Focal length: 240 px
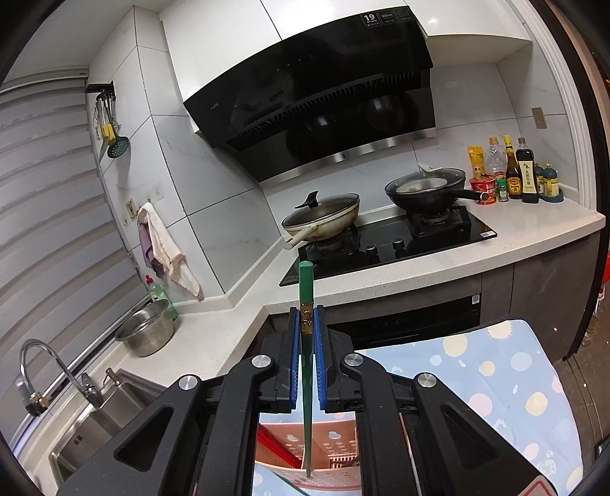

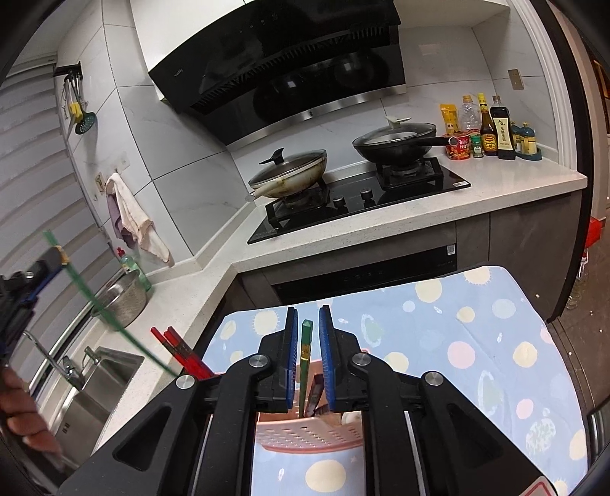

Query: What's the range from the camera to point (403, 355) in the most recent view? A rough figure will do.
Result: I'd say 32 centimeters.
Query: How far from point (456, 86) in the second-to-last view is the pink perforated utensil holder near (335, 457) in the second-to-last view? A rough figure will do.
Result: Straight line: 139 centimeters.
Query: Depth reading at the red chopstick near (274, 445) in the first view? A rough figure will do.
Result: About 23 centimeters from the camera.
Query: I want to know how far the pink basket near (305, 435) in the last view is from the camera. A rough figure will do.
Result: Around 20 centimeters.
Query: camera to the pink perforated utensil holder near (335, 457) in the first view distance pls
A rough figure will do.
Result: I'd say 26 centimeters.
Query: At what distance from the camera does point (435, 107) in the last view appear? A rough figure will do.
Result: Depth: 82 centimeters.
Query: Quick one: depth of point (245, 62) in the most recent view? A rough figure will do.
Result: Looks like 59 centimeters.
